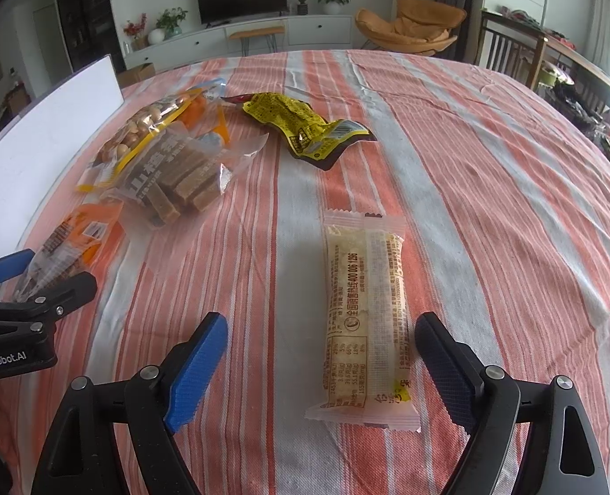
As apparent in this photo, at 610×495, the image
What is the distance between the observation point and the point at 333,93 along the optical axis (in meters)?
0.266

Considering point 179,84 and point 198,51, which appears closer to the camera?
point 179,84

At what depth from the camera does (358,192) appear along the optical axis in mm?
165

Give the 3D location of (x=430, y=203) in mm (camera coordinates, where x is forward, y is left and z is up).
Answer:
(157, -78, 28)

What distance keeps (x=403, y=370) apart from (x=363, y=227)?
70 millimetres

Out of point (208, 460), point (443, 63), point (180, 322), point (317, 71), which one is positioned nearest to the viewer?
point (208, 460)

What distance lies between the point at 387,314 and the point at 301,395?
47 millimetres

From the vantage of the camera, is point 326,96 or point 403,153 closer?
point 403,153

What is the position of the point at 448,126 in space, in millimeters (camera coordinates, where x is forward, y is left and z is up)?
(218, -137, 117)

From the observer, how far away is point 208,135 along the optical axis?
204 millimetres

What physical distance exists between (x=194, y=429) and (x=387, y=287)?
0.103 metres

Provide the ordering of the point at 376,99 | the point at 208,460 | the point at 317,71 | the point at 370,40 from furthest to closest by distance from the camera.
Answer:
the point at 370,40, the point at 317,71, the point at 376,99, the point at 208,460

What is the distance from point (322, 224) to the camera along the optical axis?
5.96 inches

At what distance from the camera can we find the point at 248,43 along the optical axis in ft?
6.566

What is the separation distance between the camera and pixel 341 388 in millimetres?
87

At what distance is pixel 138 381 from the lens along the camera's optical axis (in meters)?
0.064

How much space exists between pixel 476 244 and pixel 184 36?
3025 mm

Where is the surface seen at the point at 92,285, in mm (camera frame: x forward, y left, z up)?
(129, 130, -24)

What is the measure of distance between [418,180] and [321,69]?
26.6 centimetres

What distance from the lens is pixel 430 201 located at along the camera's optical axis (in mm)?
158

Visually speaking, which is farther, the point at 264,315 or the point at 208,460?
the point at 264,315

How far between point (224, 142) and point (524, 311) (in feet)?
0.783

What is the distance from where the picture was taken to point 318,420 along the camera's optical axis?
92mm
